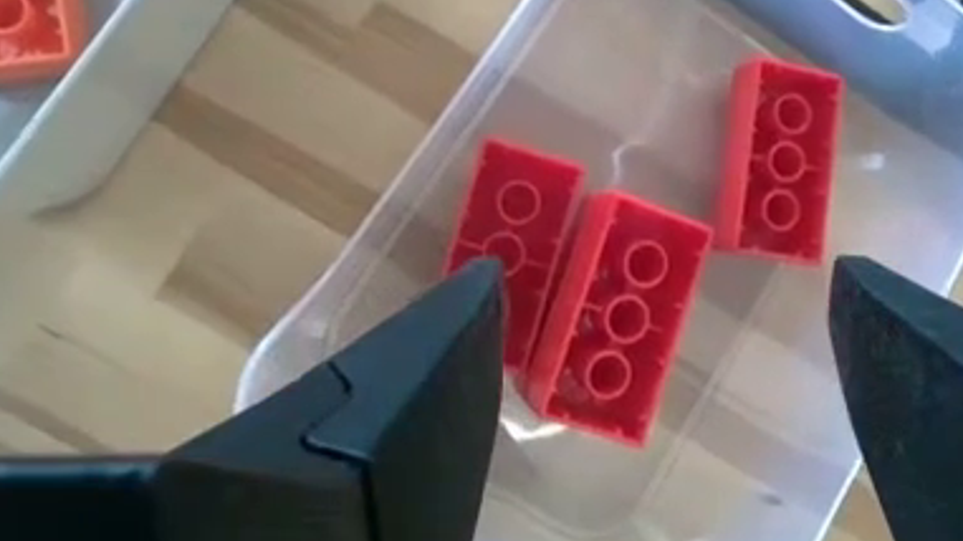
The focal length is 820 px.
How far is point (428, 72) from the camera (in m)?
0.269
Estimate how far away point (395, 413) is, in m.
0.065
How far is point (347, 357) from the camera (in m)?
0.075
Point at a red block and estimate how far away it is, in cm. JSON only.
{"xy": [615, 322], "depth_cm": 23.3}
